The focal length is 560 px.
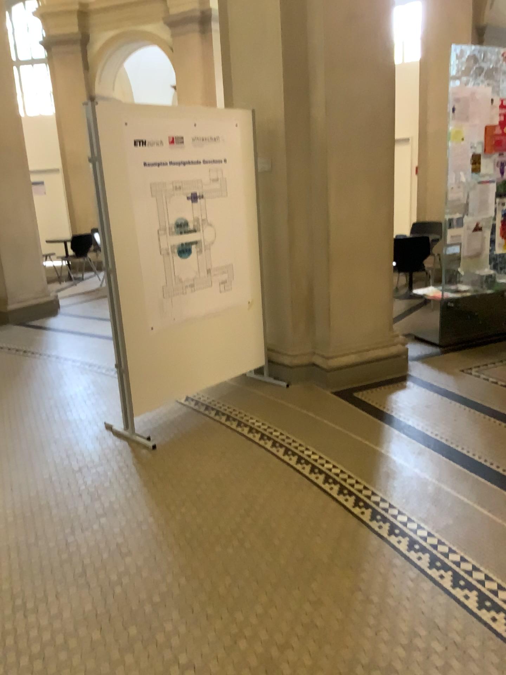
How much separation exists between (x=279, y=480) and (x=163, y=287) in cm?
136

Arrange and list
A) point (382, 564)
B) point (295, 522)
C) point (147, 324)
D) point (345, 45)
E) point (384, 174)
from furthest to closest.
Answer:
point (384, 174) > point (345, 45) > point (147, 324) > point (295, 522) > point (382, 564)

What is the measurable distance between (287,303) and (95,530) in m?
2.18

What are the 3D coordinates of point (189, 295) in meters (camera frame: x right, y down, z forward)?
(-0.42, -0.26, 3.64)

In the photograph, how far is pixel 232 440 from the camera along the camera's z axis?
11.1 feet

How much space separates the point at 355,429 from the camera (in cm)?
343

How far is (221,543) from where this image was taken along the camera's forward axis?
2412 mm

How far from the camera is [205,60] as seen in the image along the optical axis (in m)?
4.79

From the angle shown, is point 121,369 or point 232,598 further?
point 121,369

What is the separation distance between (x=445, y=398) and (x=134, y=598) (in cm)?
250

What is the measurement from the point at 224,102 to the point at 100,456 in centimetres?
285

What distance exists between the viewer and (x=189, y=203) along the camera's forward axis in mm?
3527

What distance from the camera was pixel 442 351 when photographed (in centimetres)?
478

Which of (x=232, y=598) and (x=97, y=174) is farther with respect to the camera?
(x=97, y=174)

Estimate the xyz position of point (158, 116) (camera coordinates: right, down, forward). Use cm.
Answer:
(-55, -126, 325)

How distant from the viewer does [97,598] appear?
2129mm

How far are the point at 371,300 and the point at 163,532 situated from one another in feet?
7.88

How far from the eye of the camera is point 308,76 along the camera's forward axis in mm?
3738

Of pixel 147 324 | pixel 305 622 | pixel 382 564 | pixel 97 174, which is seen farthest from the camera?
pixel 147 324

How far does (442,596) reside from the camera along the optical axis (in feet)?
6.70

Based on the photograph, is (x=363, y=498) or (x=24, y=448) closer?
(x=363, y=498)

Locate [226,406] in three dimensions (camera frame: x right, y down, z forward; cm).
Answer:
(-19, 49, 388)

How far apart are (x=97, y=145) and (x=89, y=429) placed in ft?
5.74
